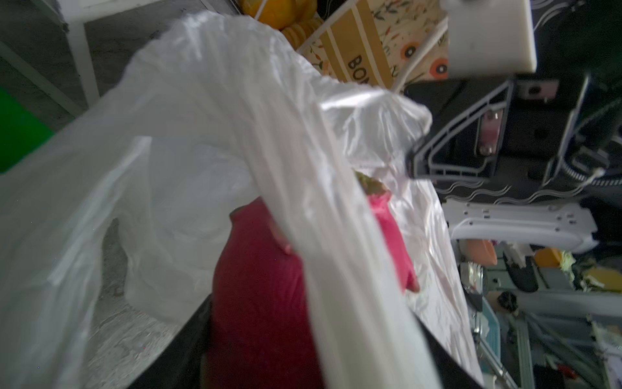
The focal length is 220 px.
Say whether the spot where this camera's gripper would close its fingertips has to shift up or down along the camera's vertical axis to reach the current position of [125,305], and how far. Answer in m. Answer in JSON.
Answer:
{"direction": "down", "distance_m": 0.075}

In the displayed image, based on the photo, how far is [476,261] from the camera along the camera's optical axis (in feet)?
2.402

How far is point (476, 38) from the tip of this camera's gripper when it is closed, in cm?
18.9

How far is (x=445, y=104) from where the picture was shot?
0.457 ft

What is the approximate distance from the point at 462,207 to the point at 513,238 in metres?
0.083

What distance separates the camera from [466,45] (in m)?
0.151

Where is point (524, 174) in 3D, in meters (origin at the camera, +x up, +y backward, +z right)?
(0.005, -0.144, 0.146)

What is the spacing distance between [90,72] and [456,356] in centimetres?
34.8

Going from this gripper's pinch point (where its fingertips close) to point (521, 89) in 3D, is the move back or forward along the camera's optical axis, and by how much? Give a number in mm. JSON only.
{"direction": "forward", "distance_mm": 45}

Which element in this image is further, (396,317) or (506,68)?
(506,68)

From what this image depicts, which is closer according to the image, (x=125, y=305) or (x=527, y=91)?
(x=527, y=91)

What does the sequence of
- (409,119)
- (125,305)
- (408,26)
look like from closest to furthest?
(409,119), (125,305), (408,26)

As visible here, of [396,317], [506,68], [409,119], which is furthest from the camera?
[506,68]

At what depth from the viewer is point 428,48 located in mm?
294

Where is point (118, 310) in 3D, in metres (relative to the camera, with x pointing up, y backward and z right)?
(-0.128, -0.232, -0.200)

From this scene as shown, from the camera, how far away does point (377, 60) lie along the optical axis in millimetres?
372

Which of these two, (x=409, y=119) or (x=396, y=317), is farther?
(x=409, y=119)

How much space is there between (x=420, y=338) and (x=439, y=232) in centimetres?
12.9

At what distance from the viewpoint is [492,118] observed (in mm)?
139

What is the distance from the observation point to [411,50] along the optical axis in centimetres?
33.9

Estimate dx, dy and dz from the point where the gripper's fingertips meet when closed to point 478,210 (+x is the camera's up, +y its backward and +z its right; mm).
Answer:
(5, -288, 304)

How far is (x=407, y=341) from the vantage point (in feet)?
0.199

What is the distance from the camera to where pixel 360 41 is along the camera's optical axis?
1.238ft

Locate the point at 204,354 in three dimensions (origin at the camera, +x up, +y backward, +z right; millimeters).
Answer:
(-53, -72, -33)

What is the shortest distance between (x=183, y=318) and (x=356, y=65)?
0.433 meters

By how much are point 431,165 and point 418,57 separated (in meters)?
0.242

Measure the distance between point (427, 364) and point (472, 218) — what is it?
410 mm
